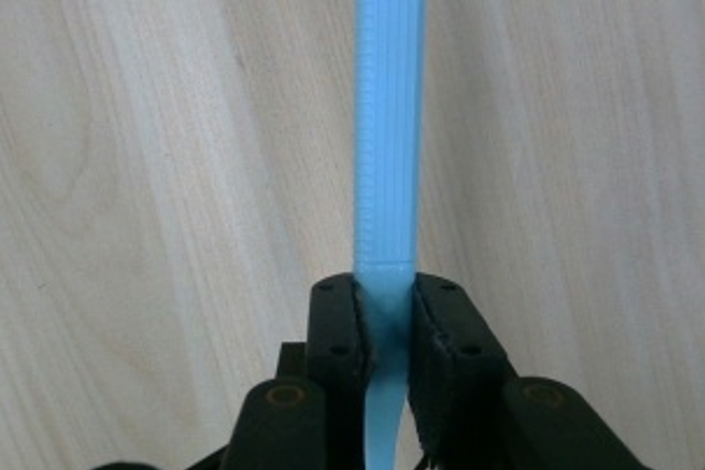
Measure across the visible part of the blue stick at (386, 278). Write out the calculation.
Actual span ≈ 1.0 cm
Endpoints: (354, 278), (413, 279)
Apparent span = sqrt((413 - 354)^2 + (279 - 278)^2) = 59 px
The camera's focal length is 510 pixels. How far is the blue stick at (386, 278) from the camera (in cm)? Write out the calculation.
Distance from the camera = focal length * actual span / apparent span = 510 * 1.0 / 59 = 8.6 cm
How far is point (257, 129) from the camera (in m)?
0.16
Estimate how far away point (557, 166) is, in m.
0.16
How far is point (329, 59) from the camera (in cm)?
15.6
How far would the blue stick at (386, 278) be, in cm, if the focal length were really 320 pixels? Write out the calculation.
Distance from the camera = focal length * actual span / apparent span = 320 * 1.0 / 59 = 5.4 cm
